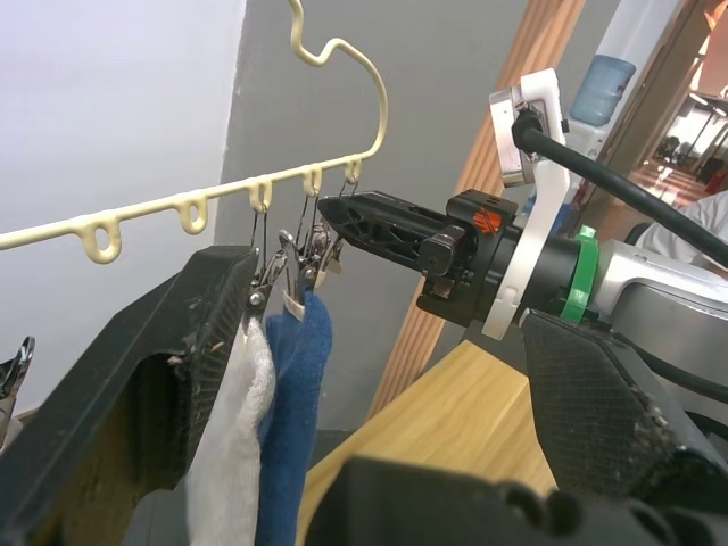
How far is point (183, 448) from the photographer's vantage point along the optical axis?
0.226 ft

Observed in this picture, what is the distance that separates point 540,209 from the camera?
204mm

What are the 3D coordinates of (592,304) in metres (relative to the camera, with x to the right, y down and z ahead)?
(0.104, 0.015, 0.205)

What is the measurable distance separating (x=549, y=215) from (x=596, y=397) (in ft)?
0.47

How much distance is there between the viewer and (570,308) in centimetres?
20.2

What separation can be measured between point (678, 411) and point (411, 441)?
392mm

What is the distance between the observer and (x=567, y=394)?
0.09 meters

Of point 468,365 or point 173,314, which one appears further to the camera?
point 468,365

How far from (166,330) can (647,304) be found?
201mm

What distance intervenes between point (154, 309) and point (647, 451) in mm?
76

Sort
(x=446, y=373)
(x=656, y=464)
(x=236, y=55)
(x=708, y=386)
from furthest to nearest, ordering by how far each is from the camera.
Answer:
(x=236, y=55), (x=446, y=373), (x=708, y=386), (x=656, y=464)

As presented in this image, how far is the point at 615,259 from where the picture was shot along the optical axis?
0.20 meters

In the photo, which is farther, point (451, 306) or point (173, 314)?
point (451, 306)

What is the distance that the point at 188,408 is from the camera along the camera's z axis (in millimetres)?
66

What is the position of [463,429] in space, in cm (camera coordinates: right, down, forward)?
(9.9, 15.7, 44.6)

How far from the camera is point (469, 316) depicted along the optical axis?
22.2 cm

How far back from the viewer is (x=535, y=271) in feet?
0.67

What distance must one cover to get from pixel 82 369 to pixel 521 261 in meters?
0.18

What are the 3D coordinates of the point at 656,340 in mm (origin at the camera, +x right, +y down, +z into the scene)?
(128, 30, 195)

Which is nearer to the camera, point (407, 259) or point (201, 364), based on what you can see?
point (201, 364)

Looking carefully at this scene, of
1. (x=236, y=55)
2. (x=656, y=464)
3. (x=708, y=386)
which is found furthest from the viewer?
(x=236, y=55)

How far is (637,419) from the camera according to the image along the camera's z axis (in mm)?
67

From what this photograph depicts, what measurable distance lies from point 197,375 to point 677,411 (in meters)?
0.07
